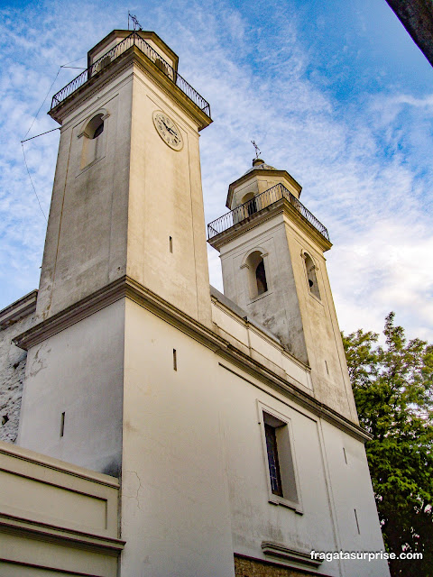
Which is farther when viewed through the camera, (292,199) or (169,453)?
(292,199)

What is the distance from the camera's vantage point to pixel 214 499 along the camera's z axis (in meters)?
10.7

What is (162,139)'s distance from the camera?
1542 cm

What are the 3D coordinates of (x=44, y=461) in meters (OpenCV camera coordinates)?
(-2.43, 2.45, 8.12)

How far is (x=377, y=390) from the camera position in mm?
21656

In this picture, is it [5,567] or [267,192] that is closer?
[5,567]

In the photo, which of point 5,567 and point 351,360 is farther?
point 351,360

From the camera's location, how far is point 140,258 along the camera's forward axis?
12.1 meters

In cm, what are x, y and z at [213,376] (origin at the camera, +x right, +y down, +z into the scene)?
(-7, 192, 1252)

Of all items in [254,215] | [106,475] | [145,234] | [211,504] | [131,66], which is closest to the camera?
[106,475]

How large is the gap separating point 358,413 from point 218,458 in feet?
39.5

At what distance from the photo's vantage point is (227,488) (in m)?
11.3

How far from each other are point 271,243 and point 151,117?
730cm

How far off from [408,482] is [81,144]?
1493 cm

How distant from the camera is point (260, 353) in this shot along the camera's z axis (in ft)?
51.1

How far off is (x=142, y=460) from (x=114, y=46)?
13.6 meters

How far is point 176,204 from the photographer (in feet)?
47.8

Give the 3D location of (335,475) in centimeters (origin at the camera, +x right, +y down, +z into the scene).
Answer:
(330, 521, 1594)

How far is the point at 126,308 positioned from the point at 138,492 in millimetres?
3388

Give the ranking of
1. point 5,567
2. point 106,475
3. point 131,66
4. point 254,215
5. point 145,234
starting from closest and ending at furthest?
point 5,567 < point 106,475 < point 145,234 < point 131,66 < point 254,215

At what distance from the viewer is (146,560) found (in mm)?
8688

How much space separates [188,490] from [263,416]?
15.2 ft

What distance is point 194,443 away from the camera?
10.9m
